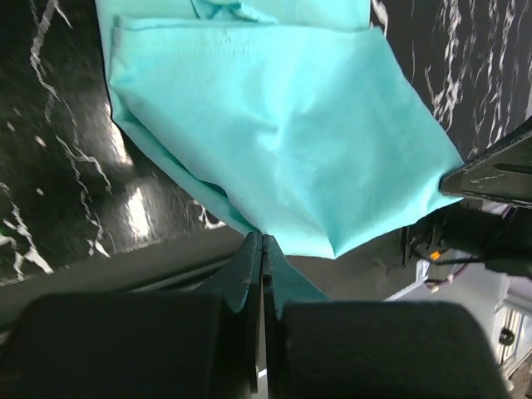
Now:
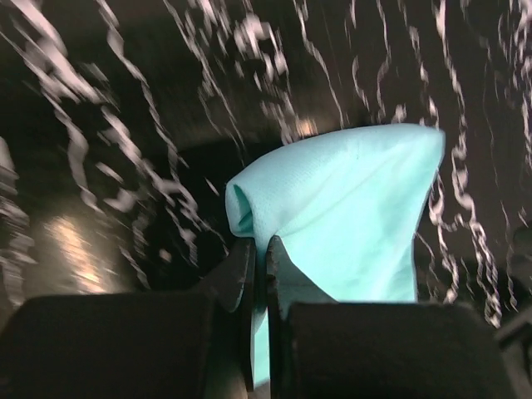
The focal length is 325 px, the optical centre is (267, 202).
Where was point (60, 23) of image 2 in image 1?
out of view
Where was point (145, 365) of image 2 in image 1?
on the gripper
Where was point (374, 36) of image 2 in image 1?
out of view
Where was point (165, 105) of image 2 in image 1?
out of view
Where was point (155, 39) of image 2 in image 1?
out of view
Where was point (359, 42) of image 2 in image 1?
out of view
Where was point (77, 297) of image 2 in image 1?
on the gripper
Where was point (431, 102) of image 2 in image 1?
out of view
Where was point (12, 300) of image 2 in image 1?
on the gripper
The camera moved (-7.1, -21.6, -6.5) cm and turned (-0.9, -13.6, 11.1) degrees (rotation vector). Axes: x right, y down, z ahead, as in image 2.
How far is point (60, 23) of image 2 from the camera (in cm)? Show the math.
Match in image 1: out of view, so can't triangulate
Depth ≈ 19.0 cm
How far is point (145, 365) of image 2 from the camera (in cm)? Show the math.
Match in image 1: it moves with the camera, so can't triangulate
Depth ≈ 3.8 cm
